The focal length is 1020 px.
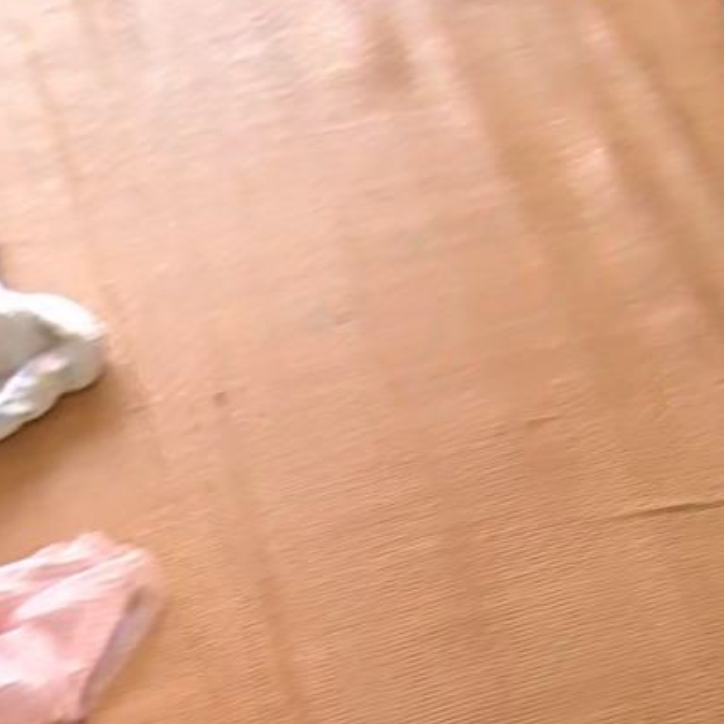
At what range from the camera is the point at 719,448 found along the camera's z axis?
3.232 feet

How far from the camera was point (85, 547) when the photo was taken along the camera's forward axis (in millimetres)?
934

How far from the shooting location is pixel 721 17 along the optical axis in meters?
1.277

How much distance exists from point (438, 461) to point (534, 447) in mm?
98

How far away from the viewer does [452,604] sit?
89.1cm

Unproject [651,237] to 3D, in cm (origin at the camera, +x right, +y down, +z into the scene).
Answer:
(32.0, -13.2, 112.0)

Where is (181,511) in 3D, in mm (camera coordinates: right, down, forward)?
(-166, 144, 965)

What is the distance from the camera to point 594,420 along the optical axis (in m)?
1.013

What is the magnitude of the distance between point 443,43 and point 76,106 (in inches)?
17.52

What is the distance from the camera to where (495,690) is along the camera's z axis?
2.768 ft

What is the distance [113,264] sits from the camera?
1137mm

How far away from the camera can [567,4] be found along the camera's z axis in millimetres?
1339

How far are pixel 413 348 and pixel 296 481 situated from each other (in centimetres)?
19.5

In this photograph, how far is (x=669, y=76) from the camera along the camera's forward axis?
125.2 cm

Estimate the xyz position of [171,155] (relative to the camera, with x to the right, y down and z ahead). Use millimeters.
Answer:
(-210, -225, 1224)

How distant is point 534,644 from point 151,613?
1.123 ft
